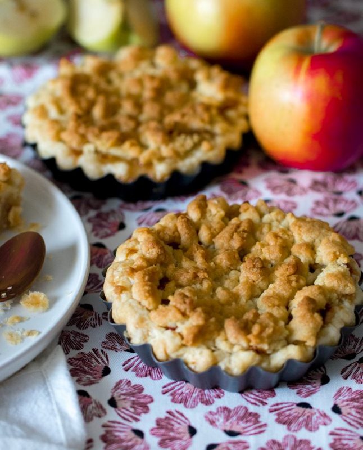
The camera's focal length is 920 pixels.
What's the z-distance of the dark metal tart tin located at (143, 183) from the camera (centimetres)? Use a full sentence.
The range from the camera to the dark metal tart tin located at (143, 183) is 45.6 centimeters.
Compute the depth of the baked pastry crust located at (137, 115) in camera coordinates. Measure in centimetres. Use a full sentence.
The baked pastry crust located at (137, 115) appears at a camera distance of 48.1 centimeters.
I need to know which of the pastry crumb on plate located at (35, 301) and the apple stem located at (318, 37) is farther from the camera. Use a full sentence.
Checking the pastry crumb on plate located at (35, 301) against the apple stem located at (318, 37), the farther from the camera turns out to be the apple stem.
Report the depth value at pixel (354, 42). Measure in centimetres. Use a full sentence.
From the viewpoint of this photo, pixel (354, 42) is 46.4 centimeters away.
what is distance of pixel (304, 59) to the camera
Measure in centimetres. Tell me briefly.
The z-distance from the camera to pixel (304, 59) is 45.3 centimeters.
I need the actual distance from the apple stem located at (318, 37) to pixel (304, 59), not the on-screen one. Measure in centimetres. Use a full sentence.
Taking depth into account, the apple stem located at (318, 37) and pixel (304, 59) are 1.7 centimeters apart.
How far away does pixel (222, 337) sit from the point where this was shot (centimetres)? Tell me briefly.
The depth of pixel (222, 337) is 36.8 centimeters.
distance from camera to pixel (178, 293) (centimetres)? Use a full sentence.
In this image, the depth of pixel (178, 293) is roughly 37.8 centimeters.
